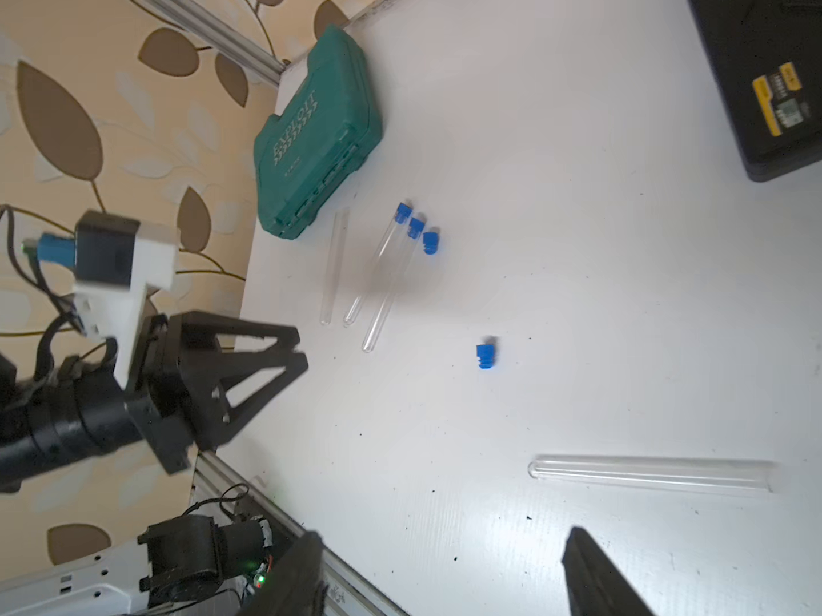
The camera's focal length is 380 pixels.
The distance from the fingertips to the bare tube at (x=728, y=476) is twenty-three centimetres.
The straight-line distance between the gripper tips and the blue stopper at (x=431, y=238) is thirty-five centimetres.
